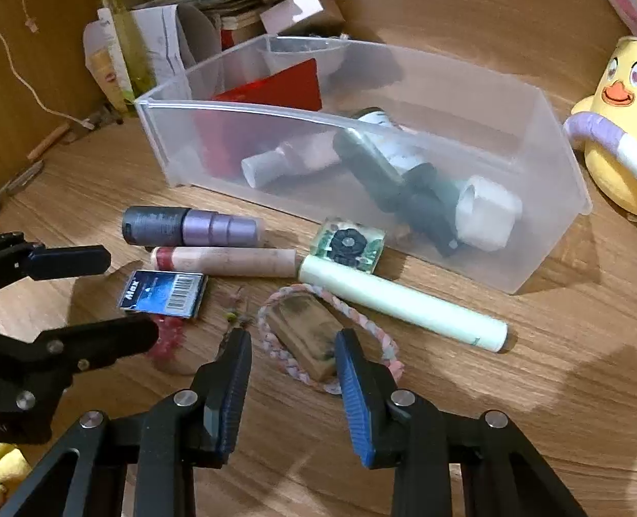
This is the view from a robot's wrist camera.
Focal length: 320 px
Operator: Does point (213, 409) appear closer to the camera than point (457, 245) in this picture? Return a boolean.
Robot: True
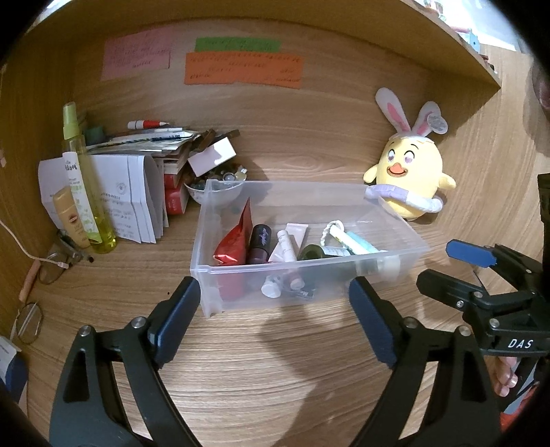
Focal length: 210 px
Operator: Does point (131, 293) appear closer to the camera than point (223, 226) in this picture? Return a boolean.
Robot: True
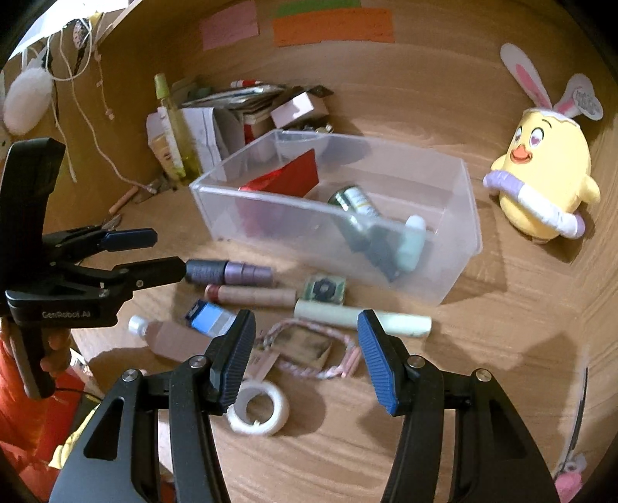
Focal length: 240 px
Operator: Does point (360, 228) appear closer to the camera than point (128, 287) in this picture? Return a boolean.
Robot: False
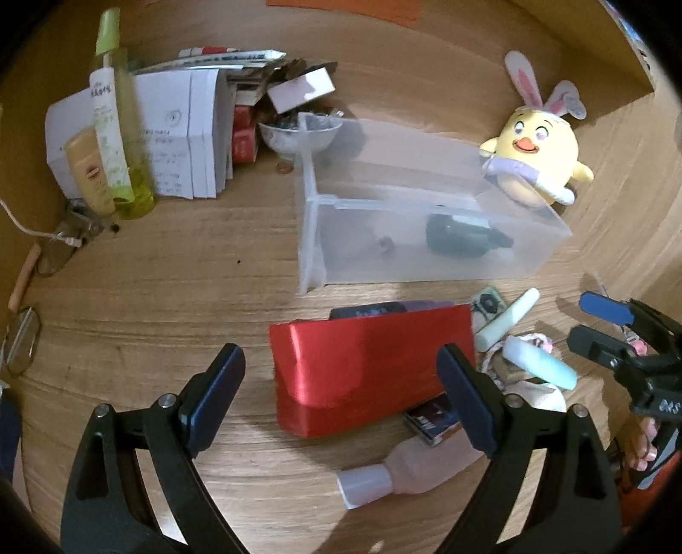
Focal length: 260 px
Operator: Does point (159, 145) appear closer to the camera than point (542, 279) in this picture? Return a boolean.
Robot: True
